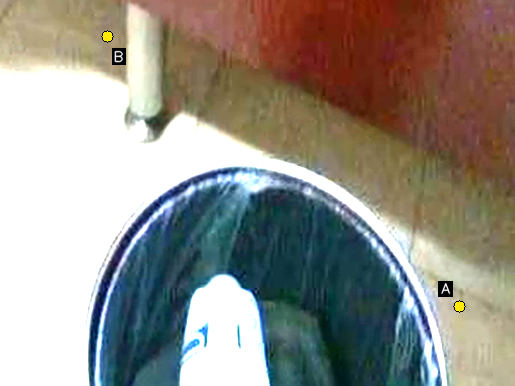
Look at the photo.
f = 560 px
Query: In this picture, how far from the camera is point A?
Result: 0.727 m.
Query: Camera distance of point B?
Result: 0.818 m.
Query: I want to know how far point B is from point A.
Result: 0.557 m.
